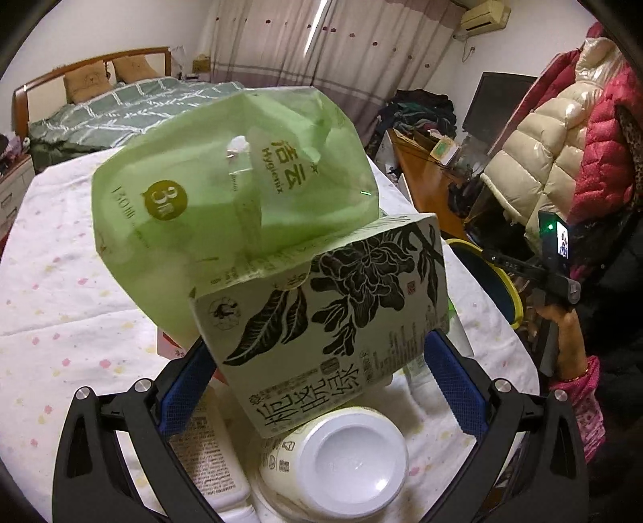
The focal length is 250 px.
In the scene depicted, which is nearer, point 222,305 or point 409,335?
point 222,305

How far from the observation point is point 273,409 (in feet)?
0.293

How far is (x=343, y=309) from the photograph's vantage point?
9.8 centimetres

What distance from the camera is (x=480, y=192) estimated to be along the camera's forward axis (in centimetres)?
75.4

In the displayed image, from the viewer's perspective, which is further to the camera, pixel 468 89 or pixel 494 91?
pixel 468 89

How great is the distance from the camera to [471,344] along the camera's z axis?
22.2 centimetres

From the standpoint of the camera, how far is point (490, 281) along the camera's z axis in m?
0.483

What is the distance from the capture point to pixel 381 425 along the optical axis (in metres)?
0.101

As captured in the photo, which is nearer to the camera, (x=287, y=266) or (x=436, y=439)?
(x=287, y=266)

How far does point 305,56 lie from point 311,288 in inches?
127.11

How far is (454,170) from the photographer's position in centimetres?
154.2

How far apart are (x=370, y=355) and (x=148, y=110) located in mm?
1689

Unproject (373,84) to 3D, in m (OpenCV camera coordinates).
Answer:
(0.640, -2.136, 2.295)

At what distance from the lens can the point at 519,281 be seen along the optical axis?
0.502 metres

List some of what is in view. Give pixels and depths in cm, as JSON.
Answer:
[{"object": "upturned white plastic bowl", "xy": [342, 455], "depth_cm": 8.7}, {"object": "flat-sided cardboard tea carton", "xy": [326, 318], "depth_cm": 9.5}, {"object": "bin", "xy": [502, 278], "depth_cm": 45.6}]

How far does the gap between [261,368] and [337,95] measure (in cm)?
315.1

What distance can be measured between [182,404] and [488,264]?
1.999 feet

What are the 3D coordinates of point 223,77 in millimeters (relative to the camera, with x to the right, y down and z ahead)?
(-1224, -2426, 2323)
